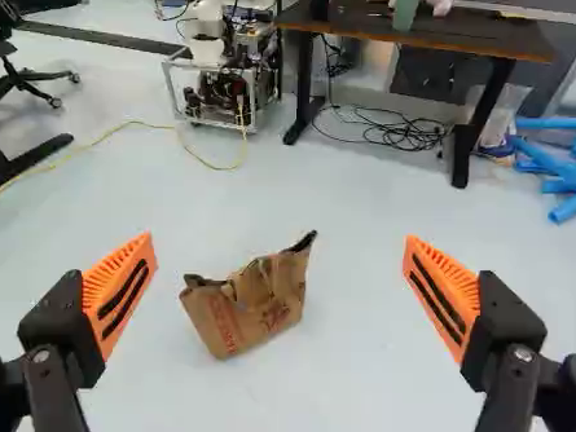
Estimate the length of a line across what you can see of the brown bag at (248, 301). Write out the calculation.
Physical size ≈ 32.3 cm
Opposite edges: (192, 321), (304, 282)
Apparent size = √((304 − 192)² + (321 − 282)²) = 119 px
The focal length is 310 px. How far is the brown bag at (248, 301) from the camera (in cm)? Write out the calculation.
Depth = focal length × physical size / apparent size = 310 × 32.3 / 119 = 84.1 cm
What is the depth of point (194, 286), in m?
0.706
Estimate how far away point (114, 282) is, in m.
0.135
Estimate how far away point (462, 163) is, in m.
1.470
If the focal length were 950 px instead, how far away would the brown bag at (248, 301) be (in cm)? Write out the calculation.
Depth = focal length × physical size / apparent size = 950 × 32.3 / 119 = 257.9 cm
